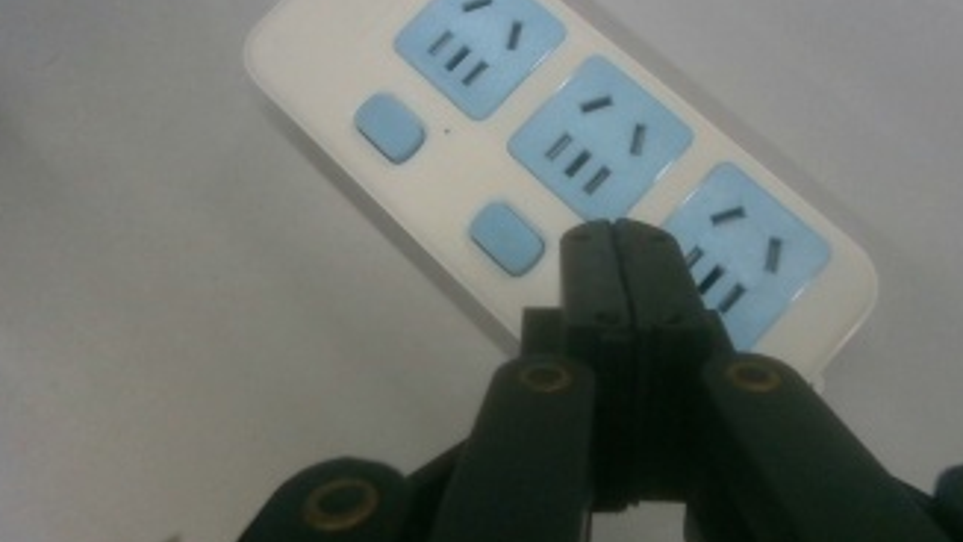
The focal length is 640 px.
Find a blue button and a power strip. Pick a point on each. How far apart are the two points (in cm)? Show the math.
Blue button: at (508, 237), depth ≈ 15.6 cm
Power strip: at (508, 134), depth ≈ 16.0 cm
Difference across the image ≈ 2.6 cm
Depth difference = 16.0 − 15.6 = 0.4 cm
Total distance = √(difference across the image² + depth difference²) = √(2.6² + 0.4²) = 2.6 cm
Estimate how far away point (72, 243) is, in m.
0.197
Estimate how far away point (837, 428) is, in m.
0.062
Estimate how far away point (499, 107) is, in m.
0.162
